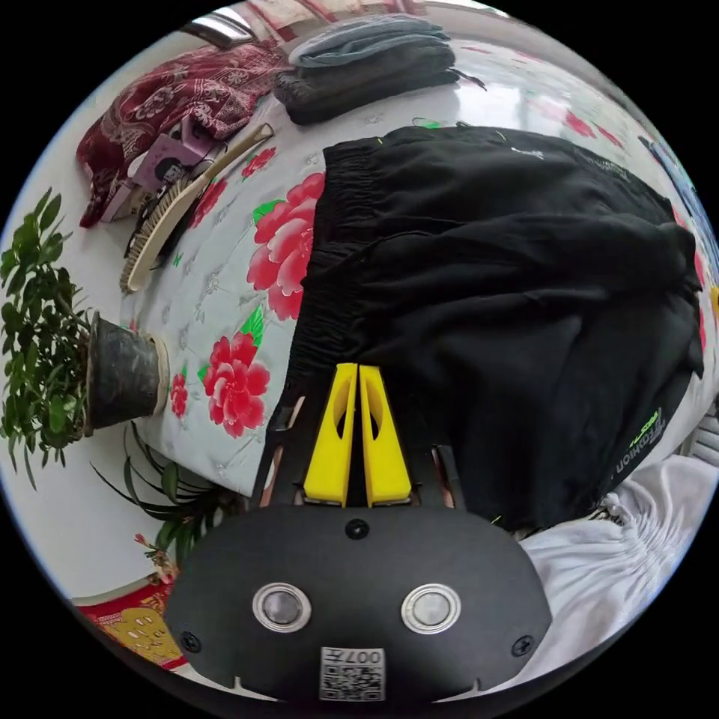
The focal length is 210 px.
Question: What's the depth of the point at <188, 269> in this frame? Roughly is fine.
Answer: ~293 millimetres

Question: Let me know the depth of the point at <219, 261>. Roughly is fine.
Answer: ~258 millimetres

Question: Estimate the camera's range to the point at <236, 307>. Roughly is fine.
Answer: ~240 millimetres

